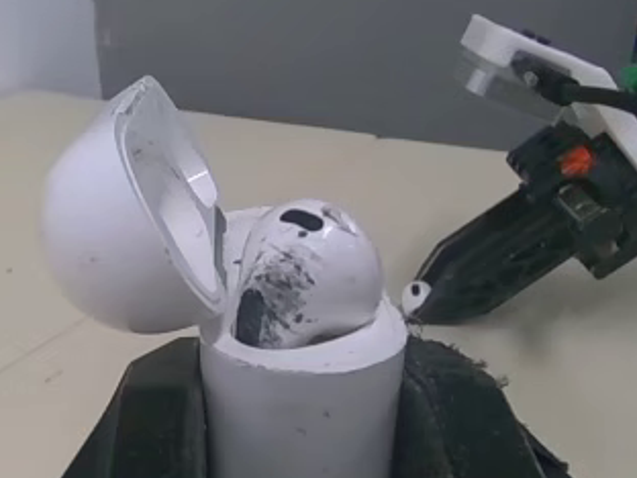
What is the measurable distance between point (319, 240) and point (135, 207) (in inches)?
0.68

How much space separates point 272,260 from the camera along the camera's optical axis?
74 millimetres

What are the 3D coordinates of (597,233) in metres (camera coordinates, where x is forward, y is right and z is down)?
(0.314, 0.104, -0.001)

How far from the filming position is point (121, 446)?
0.068m

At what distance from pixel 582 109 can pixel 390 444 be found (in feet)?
0.844

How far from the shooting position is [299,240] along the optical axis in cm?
7.5

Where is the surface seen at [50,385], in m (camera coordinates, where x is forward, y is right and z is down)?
(0.315, -0.110, 0.060)

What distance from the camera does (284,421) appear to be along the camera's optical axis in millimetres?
74

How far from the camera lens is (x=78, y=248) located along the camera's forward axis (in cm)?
7.1

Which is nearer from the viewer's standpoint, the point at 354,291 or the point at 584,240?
the point at 354,291

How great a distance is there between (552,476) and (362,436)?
0.057ft

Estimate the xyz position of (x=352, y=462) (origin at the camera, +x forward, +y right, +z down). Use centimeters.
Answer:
(7.7, 0.3, 2.2)

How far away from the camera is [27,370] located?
0.325 metres

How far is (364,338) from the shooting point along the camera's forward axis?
0.249 feet

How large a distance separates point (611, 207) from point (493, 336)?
0.070 meters

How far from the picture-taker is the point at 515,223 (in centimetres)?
32.8

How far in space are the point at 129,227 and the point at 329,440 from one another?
0.089 feet

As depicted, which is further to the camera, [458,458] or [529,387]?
[529,387]

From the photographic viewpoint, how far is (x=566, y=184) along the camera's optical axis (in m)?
0.315

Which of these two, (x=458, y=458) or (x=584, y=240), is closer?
(x=458, y=458)
